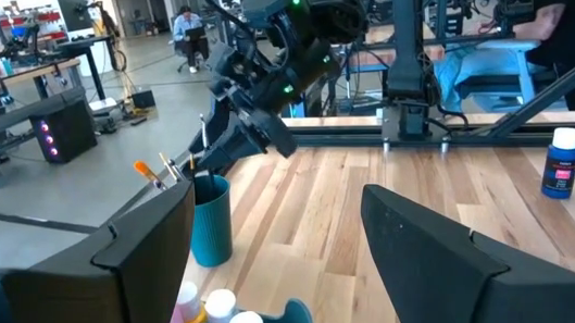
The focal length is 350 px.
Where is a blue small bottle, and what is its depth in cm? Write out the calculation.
Location: (564, 148)
Endpoints: (555, 198), (568, 127)
Size in the image = √((568 − 555)² + (198 − 127)²) = 72 px
True size ≈ 10.4 cm
Depth = focal length × true size / size in the image = 350 × 10.4 / 72 = 50.6 cm
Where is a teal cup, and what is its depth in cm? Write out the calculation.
Location: (211, 235)
Endpoints: (211, 182), (211, 266)
Size in the image = 266 − 182 = 84 px
True size ≈ 11.5 cm
Depth = focal length × true size / size in the image = 350 × 11.5 / 84 = 47.9 cm
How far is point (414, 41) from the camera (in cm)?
62.4
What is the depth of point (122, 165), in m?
3.014
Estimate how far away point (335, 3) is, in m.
0.403
